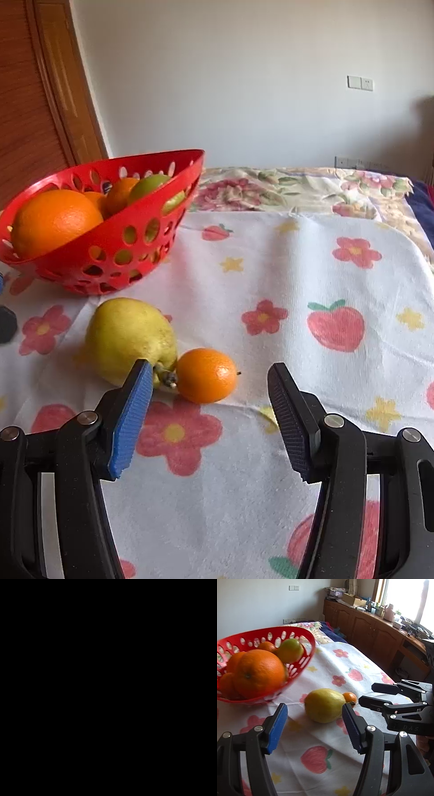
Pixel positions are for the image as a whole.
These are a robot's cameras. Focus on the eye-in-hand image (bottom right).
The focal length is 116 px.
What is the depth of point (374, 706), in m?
0.146
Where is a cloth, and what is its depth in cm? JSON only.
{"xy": [308, 739], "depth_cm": 17.7}
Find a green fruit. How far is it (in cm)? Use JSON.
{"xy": [291, 650], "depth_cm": 21.3}
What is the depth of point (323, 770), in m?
0.138
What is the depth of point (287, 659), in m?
0.220
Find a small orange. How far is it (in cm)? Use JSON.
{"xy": [350, 697], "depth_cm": 21.4}
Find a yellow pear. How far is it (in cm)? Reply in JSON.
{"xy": [324, 705], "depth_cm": 17.5}
